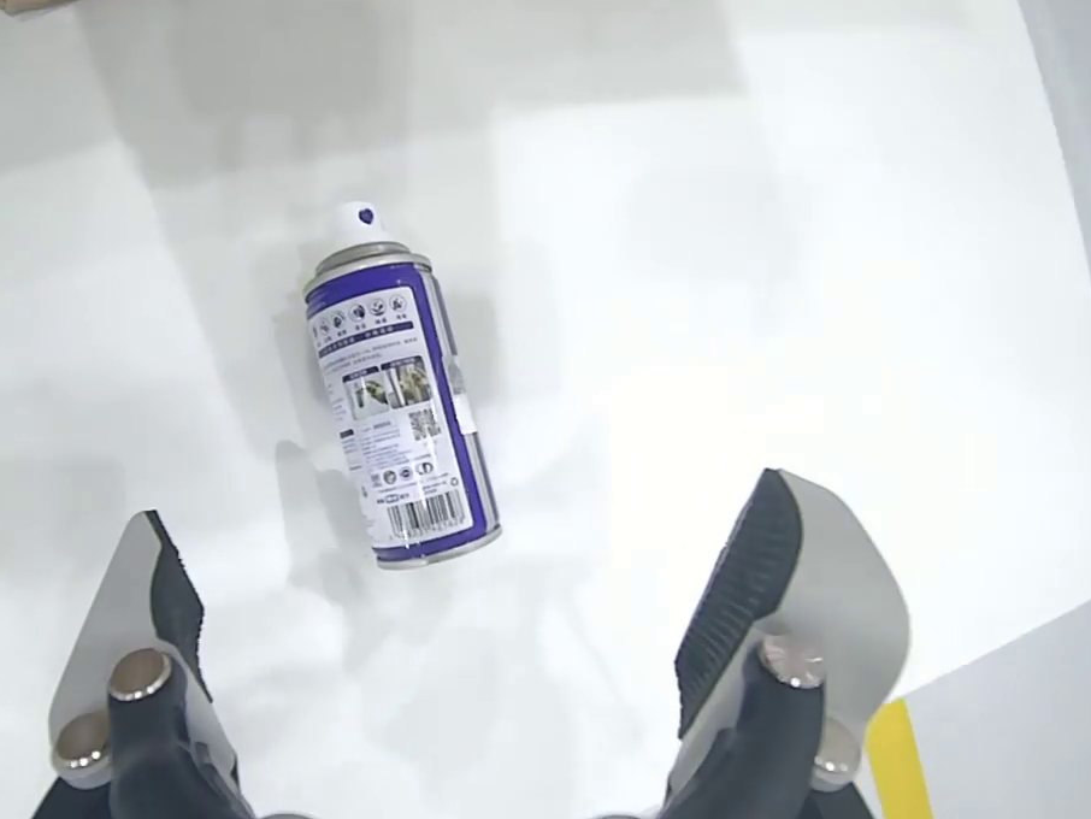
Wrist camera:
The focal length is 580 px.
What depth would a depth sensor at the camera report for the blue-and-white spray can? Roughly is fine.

17 centimetres

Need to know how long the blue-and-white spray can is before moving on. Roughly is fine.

10 centimetres

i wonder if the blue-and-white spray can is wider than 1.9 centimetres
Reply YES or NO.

YES

